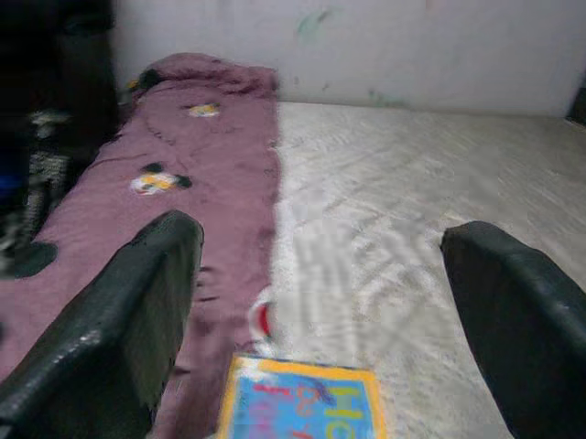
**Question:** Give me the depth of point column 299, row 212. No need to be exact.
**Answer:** 77 cm

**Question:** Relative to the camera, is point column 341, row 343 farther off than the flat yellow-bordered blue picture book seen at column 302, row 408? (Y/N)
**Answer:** Y

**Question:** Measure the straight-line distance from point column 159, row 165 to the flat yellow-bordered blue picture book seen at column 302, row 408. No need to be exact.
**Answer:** 63 cm

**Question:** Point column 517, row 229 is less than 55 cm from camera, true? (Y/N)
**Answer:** N

